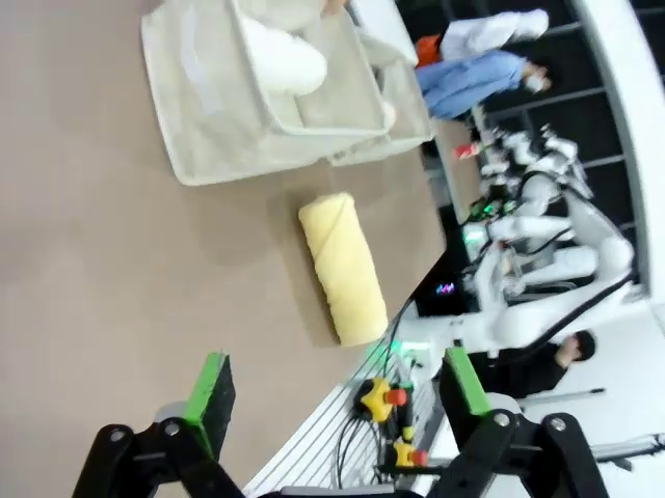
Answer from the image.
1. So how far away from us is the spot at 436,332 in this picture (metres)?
Measured from the camera, the spot at 436,332 is 1.001 m away.
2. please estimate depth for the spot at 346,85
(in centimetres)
From where the picture was taken, the spot at 346,85 is about 52.9 cm away.
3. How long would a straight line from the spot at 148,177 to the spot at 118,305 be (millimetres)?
distance from the spot at 148,177 to the spot at 118,305 is roughly 126 mm
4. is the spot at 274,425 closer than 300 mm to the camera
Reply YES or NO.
NO
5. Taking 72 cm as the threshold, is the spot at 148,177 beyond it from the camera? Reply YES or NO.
NO
